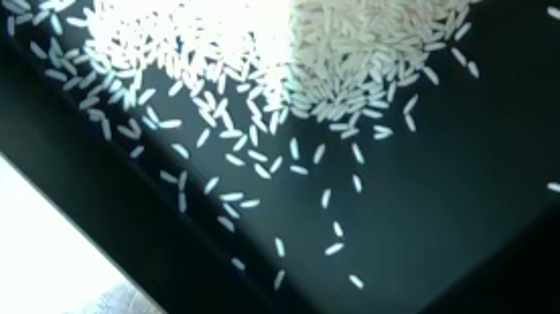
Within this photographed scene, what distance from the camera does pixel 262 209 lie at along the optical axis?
0.698 feet

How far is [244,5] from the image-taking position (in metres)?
0.20

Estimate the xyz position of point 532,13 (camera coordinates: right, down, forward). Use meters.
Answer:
(0.078, -0.044, 0.198)

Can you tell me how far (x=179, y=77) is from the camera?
0.20 metres

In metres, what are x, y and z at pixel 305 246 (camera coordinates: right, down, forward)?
(0.009, 0.029, 0.215)

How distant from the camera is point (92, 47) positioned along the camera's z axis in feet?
0.66

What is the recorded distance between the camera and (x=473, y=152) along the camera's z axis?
0.21 meters

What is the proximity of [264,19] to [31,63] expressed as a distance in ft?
0.23

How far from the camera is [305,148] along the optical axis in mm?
208

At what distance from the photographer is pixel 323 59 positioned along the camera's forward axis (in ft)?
0.66

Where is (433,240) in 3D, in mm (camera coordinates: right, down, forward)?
(51, 27, 215)

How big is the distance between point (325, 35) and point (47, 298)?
12.6cm

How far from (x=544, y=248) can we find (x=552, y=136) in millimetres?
36

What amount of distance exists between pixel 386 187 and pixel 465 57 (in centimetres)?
4.8

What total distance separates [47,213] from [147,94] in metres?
0.05

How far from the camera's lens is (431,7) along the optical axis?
0.20 m

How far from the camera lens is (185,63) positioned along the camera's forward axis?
0.665 ft

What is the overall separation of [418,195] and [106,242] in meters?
0.10
